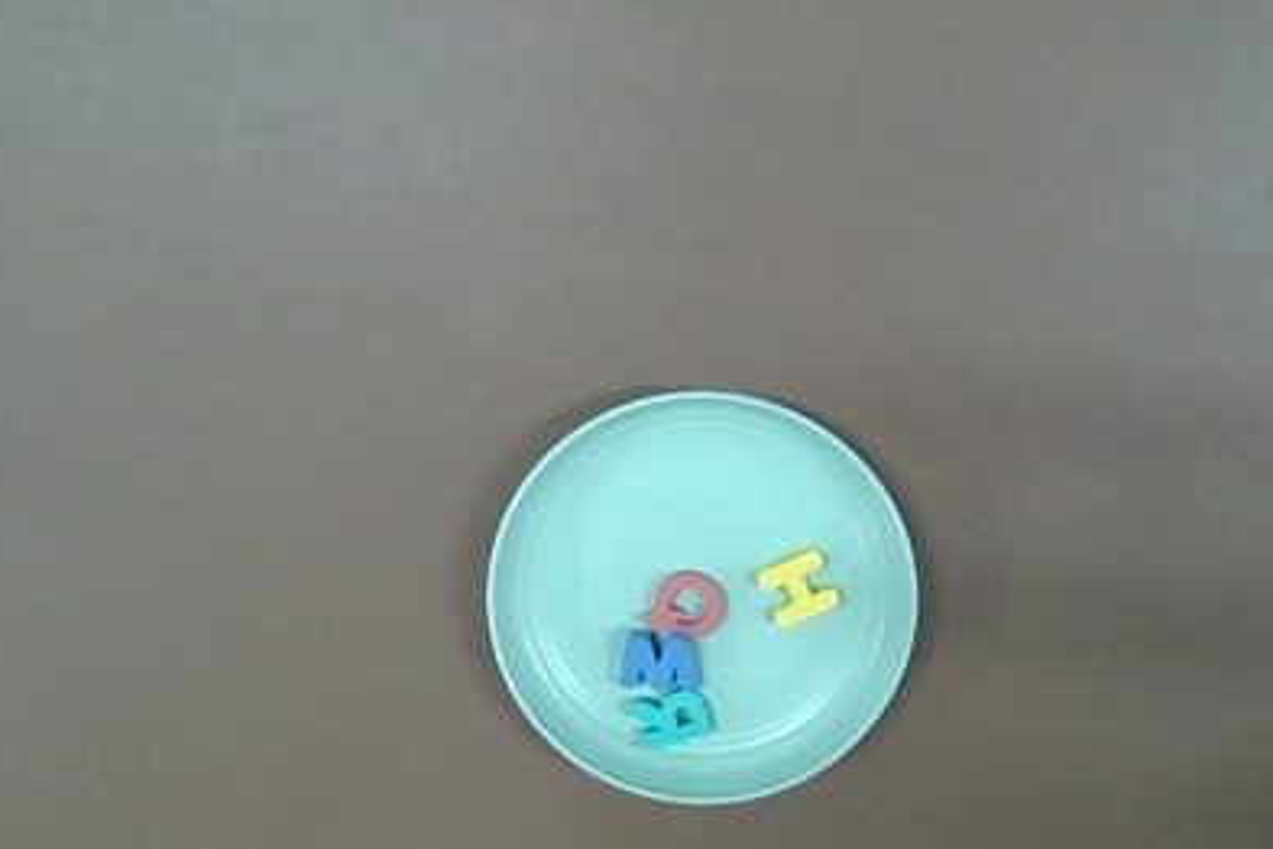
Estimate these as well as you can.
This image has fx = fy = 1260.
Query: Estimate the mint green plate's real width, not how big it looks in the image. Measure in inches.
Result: 7.8 in
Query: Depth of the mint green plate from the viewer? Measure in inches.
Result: 23.4 in
